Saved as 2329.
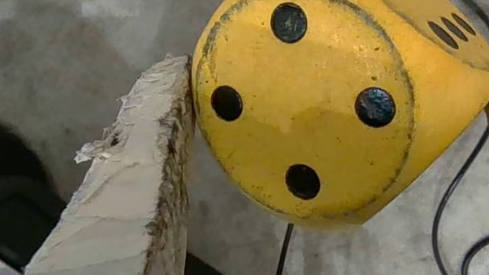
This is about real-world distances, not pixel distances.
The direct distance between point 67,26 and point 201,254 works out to 27.9 cm.
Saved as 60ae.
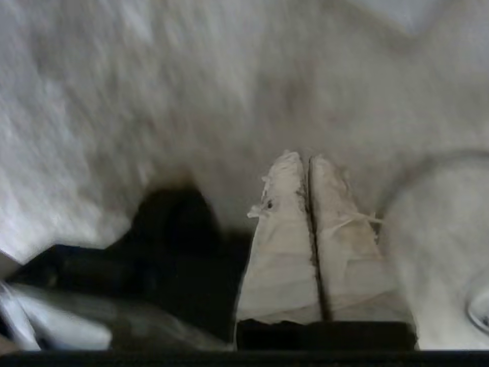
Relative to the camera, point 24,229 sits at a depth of 81.9 cm.
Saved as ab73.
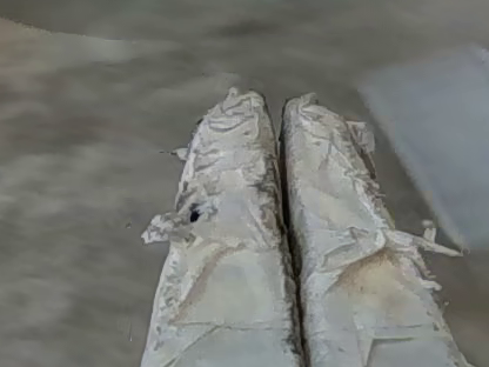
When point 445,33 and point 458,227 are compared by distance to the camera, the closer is point 458,227.
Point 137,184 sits 89.6 cm from the camera.
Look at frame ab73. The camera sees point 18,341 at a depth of 77.8 cm.
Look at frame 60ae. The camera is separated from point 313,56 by 37.8 cm.
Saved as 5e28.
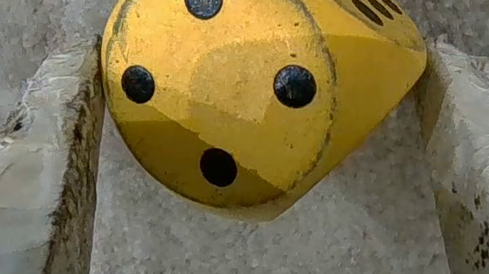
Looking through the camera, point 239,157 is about 10.0 cm away.
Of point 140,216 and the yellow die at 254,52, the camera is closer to the yellow die at 254,52.
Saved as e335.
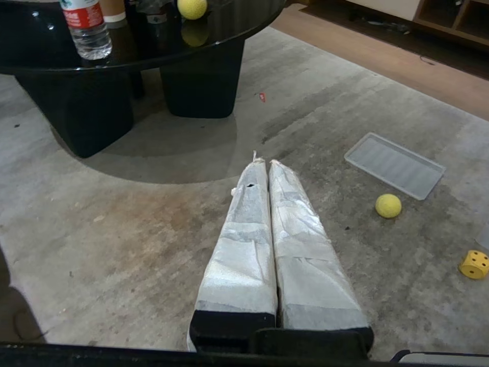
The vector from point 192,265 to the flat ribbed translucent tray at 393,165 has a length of 71.2 cm.
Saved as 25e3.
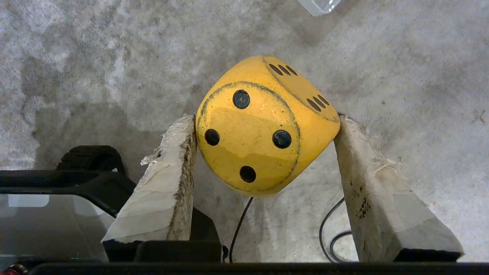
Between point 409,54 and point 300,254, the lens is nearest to point 409,54.
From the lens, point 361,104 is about 49.4 cm away.
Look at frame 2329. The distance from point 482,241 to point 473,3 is 24.8 cm.
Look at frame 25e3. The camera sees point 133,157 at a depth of 54.6 cm.
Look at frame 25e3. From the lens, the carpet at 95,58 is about 50.2 cm away.
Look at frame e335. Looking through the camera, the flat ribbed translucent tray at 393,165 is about 107.7 cm away.
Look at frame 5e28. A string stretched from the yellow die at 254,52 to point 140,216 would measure 9.5 cm.
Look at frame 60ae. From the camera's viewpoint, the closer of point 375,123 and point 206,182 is point 375,123.
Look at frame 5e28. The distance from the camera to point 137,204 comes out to 17.2 cm.
